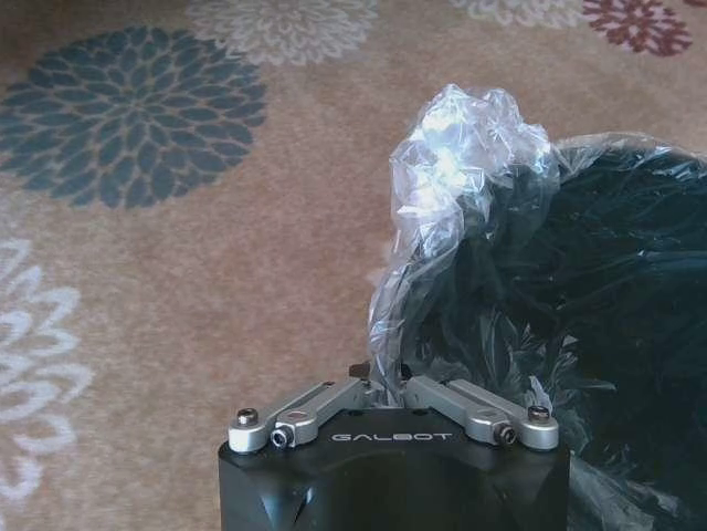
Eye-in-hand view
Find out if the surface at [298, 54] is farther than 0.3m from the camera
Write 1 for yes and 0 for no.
1

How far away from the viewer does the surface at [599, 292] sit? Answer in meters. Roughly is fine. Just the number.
0.23

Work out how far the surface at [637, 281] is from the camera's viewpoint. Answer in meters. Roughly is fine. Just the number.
0.23

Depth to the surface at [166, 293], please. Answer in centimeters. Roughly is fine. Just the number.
50

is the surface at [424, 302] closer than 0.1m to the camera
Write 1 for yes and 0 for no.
0

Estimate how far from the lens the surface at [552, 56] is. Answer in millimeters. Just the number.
772

